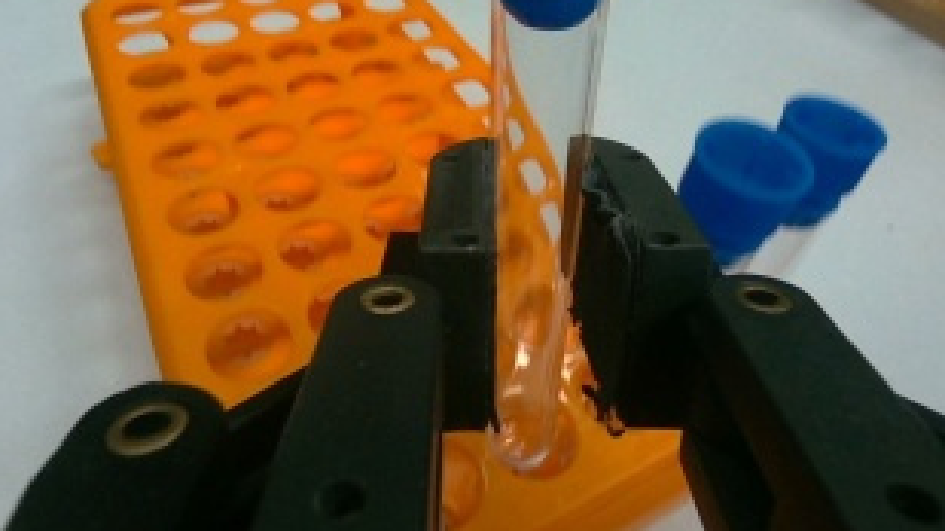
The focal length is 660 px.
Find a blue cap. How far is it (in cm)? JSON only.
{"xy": [748, 175], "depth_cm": 9.4}
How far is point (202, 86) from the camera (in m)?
0.214
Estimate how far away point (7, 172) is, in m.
0.244
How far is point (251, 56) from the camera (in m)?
0.230
